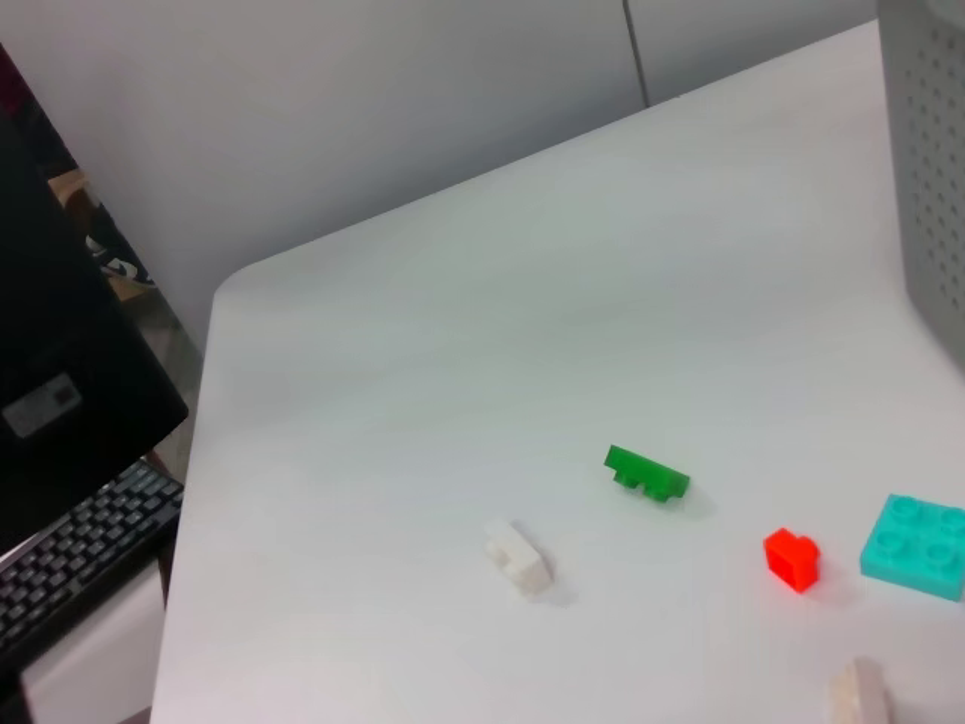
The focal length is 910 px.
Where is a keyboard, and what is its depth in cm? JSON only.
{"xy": [79, 561], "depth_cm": 76.3}
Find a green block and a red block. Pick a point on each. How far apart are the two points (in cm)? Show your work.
Green block: at (661, 481), depth ≈ 36.8 cm
Red block: at (792, 554), depth ≈ 31.5 cm
Offset across the image ≈ 3.9 cm
Depth offset = 36.8 - 31.5 = 5.3 cm
Distance = √(offset across the image² + depth offset²) = √(3.9² + 5.3²) = 6.6 cm
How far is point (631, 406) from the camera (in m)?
0.421
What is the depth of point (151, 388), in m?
0.718
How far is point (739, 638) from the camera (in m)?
0.313
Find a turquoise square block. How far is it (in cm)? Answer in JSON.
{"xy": [915, 543], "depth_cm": 30.9}
